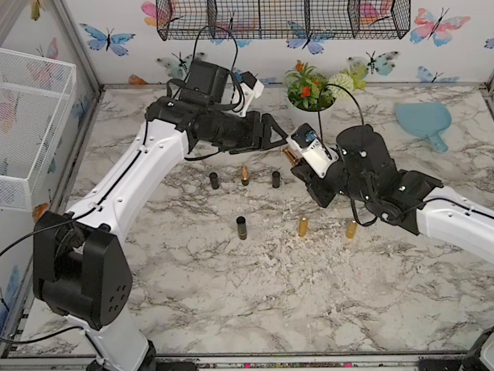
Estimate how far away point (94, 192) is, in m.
0.493
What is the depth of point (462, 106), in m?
1.188
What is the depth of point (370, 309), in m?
0.842
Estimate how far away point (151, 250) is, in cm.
92.3
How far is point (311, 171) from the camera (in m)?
0.719
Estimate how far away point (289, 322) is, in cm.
82.5
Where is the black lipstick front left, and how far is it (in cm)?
(242, 230), 90.5 cm
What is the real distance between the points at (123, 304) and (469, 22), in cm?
104.9
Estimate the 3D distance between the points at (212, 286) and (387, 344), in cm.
36.4
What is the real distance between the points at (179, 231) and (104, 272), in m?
0.512
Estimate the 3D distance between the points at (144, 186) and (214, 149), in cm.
57.1
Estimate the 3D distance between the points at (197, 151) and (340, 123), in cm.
39.6
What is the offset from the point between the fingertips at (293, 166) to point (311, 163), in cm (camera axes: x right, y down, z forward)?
2.5, -1.6, -9.8
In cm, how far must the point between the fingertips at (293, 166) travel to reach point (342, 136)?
18.9
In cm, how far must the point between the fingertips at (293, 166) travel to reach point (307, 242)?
21.9
